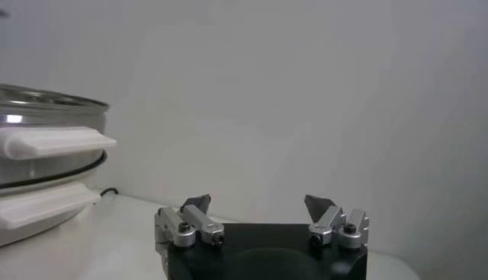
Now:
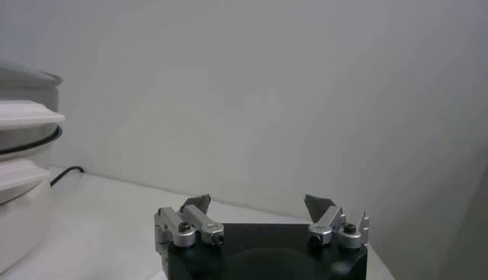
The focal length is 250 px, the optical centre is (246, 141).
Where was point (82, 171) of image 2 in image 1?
[116, 192]
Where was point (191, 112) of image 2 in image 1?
[222, 133]
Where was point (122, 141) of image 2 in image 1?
[155, 163]
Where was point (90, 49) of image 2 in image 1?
[127, 76]
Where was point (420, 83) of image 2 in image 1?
[461, 97]
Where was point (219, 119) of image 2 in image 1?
[251, 140]
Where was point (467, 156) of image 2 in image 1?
out of view
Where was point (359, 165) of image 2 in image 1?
[398, 184]
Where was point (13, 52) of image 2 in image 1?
[60, 82]
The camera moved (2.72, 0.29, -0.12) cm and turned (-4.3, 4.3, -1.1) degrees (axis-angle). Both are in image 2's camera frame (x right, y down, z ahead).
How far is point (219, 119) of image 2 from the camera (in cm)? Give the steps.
Same point in image 1: (251, 140)
Lens distortion: small
With the camera's turn undone = (251, 140) rotated by (4.3, -4.3, 1.1) degrees = (232, 121)
Parallax in x = 232 − 219 = 13 px
Pixels from centre = 232 − 246 = -14 px
Depth = (focal length × move right − pixels from centre × move ahead) / parallax = (250 × 2.72 − (-14) × (-0.12)) / 13 = (680 − 1.68) / 13 = 678.32 / 13 = 52.2 cm
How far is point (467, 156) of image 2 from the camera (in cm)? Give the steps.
Same point in image 1: out of view, so can't triangulate
Depth by eye ≈ 48.5 cm
